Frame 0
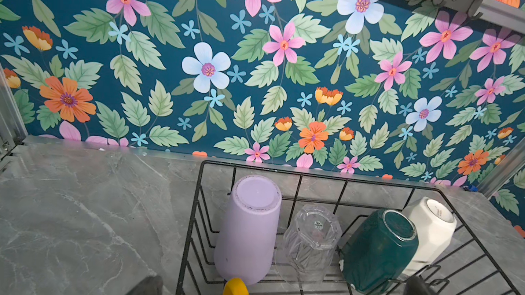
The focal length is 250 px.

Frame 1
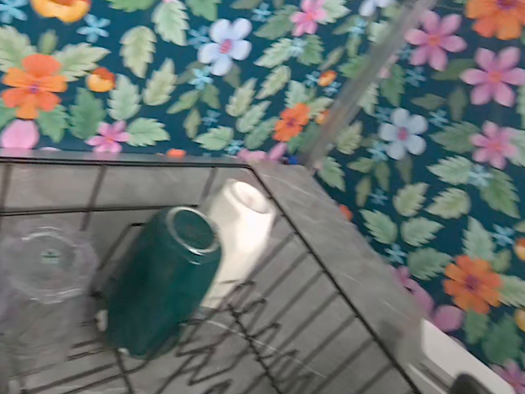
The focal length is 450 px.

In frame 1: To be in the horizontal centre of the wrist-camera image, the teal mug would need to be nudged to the right.
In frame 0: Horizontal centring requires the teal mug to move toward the left.
